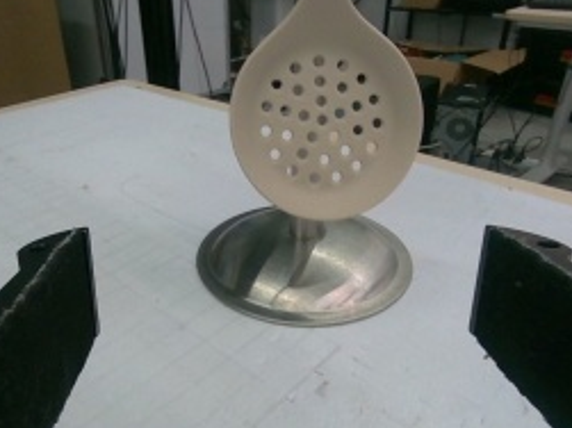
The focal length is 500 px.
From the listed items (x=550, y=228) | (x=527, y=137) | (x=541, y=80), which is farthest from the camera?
(x=541, y=80)

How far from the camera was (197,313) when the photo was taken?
0.293m

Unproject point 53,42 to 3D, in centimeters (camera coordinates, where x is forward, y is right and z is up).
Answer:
(193.8, -94.1, 69.8)

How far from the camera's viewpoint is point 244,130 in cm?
29.3

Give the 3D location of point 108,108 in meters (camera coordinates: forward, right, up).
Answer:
(0.664, -0.245, 0.146)

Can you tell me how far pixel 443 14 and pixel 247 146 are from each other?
3.065m

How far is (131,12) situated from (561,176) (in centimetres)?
165.1

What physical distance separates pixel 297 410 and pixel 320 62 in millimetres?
185

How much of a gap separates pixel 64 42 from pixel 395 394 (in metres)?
2.469

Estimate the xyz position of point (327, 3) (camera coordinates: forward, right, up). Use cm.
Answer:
(26.5, 2.0, 10.9)

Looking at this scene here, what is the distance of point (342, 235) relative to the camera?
0.356 metres

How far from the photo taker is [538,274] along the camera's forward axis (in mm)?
86

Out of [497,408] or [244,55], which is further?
[244,55]

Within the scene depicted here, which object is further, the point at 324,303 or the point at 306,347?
the point at 324,303

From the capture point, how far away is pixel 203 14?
8.442 ft

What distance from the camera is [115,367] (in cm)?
25.2

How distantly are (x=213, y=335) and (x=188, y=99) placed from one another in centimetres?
50.0

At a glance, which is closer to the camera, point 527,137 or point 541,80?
point 527,137

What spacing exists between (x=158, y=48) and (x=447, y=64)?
1.403 m

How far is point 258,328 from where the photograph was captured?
0.283 m

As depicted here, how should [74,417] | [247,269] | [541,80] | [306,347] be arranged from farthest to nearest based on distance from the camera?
[541,80]
[247,269]
[306,347]
[74,417]

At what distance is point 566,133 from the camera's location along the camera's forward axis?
2.333m

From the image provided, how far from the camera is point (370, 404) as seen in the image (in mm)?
239
